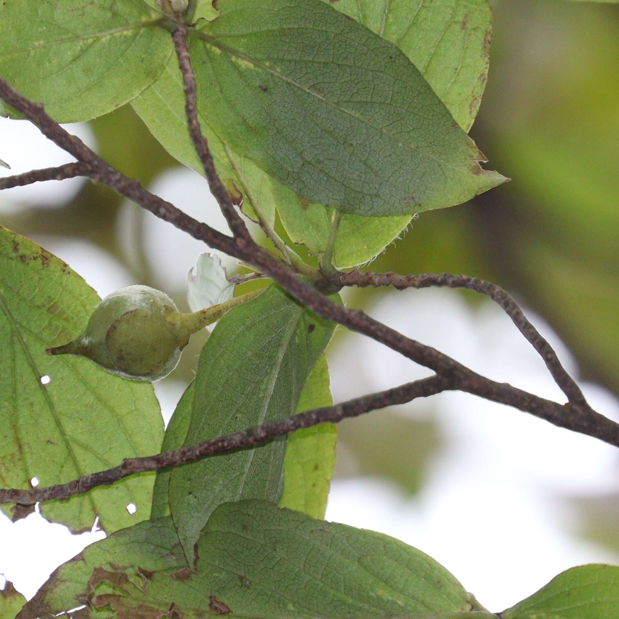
more remote of the spot at x=11, y=259 and the thin twig at x=481, y=289: The spot at x=11, y=259
depth of the fuzzy green seed capsule at x=141, y=332: 11 cm
distance from camera to the spot at x=64, y=80: 10 cm
depth at the spot at x=351, y=184: 10 cm
the drooping leaf at x=243, y=400 camera depth: 11 cm
the spot at x=137, y=392 camera distance: 12 cm
distance the fuzzy green seed capsule at x=141, y=332 to the thin twig at x=481, y=289: 4 cm
